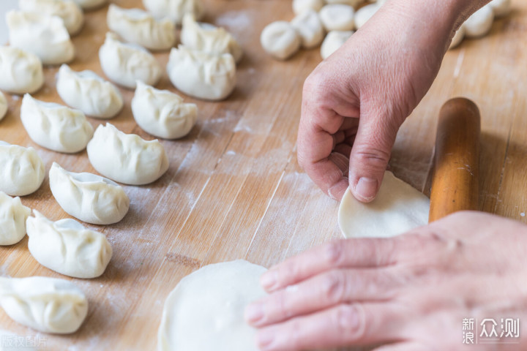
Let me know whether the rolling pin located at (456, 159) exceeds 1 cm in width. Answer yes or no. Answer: Yes.
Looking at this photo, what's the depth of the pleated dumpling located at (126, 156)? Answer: About 56.7 cm.
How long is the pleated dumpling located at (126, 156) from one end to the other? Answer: About 6.0 cm.
